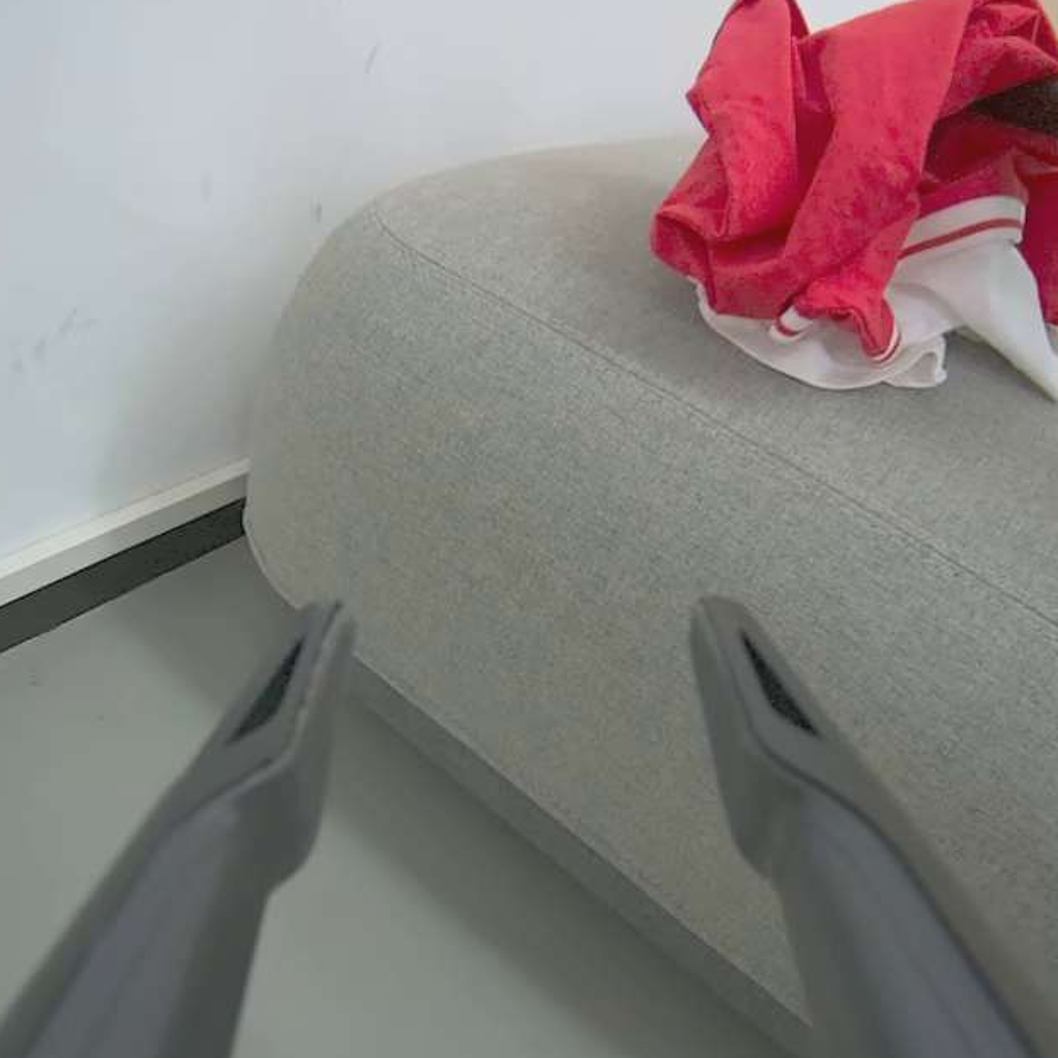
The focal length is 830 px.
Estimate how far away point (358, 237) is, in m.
0.405
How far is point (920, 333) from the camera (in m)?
0.336
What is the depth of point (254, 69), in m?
0.451
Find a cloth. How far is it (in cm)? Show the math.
Position in the image: (844, 154)
Edge pixels: (867, 363), (884, 9)
Size in the image = √((884 - 867)² + (363 - 9)²) = 354 px
Actual size ≈ 13.2 cm
Distance from the camera = focal length · actual size / size in the image = 830 · 13.2 / 354 = 30.9 cm
